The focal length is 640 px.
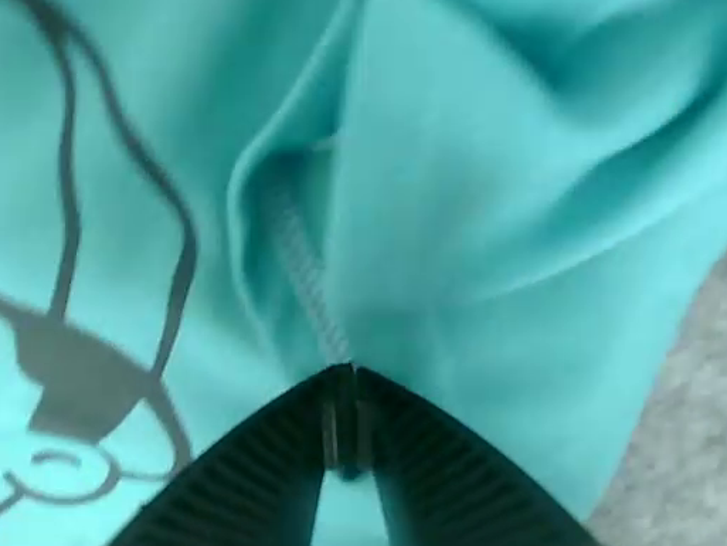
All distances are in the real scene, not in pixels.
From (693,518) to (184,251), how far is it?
0.130 metres

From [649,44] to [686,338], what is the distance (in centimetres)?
6.3

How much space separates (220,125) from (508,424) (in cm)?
7.9

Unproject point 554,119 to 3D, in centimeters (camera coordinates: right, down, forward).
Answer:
(3.0, -2.4, 10.0)

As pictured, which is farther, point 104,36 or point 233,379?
point 233,379

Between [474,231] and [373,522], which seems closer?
[474,231]

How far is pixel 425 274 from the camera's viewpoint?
116 mm

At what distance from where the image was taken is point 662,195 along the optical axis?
104 mm

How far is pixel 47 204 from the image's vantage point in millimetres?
109

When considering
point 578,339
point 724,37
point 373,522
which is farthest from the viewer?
point 373,522

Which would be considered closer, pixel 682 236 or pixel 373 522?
pixel 682 236

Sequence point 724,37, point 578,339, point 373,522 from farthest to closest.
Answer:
point 373,522
point 578,339
point 724,37

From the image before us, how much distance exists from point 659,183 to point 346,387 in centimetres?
6.5

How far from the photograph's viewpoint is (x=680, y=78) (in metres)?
0.096

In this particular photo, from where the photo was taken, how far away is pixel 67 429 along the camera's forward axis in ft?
0.430

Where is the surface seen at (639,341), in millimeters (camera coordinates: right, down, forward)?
(53, 13, 120)

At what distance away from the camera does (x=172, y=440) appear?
0.435 ft

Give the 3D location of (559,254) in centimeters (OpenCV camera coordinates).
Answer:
(3.5, -0.3, 11.2)

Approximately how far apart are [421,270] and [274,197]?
1.14 inches

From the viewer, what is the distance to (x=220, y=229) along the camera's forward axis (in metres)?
0.114

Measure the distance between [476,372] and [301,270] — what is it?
4.0 cm

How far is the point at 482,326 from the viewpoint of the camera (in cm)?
12.1

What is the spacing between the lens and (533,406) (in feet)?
0.415
